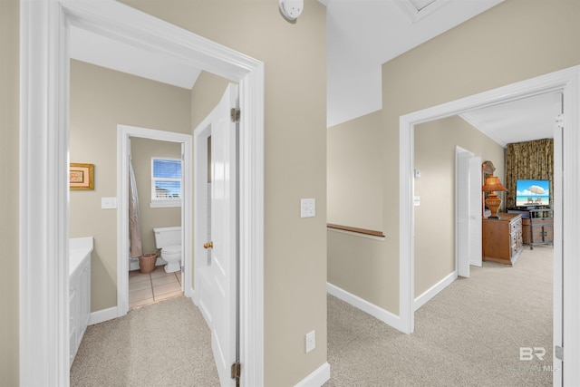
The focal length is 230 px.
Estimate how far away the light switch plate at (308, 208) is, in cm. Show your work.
Edges: (307, 198), (307, 217)
Physical size ≈ 12.3 cm
Apparent size = 217 - 198 = 19 px
Distance from the camera = focal length * physical size / apparent size = 230 * 12.3 / 19 = 148.9 cm
